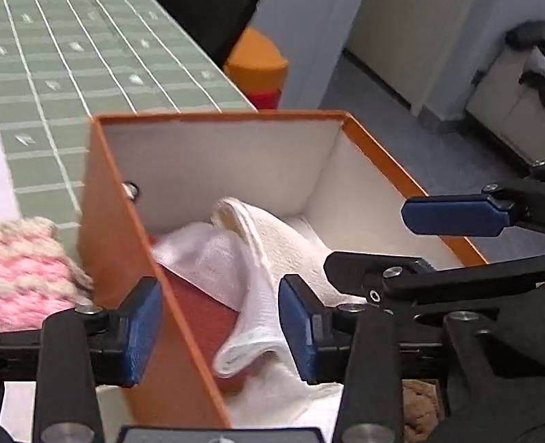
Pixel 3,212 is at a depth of 36.4 centimeters.
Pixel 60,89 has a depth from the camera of 51.0 centimeters.
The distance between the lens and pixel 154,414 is 25.5 centimeters.
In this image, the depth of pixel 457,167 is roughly 231.6 centimeters.
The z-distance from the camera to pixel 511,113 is 236.3 centimeters.
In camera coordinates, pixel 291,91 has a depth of 168.5 centimeters.
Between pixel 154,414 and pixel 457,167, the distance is 229.0 centimeters.
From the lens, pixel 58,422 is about 6.4 centimeters away.
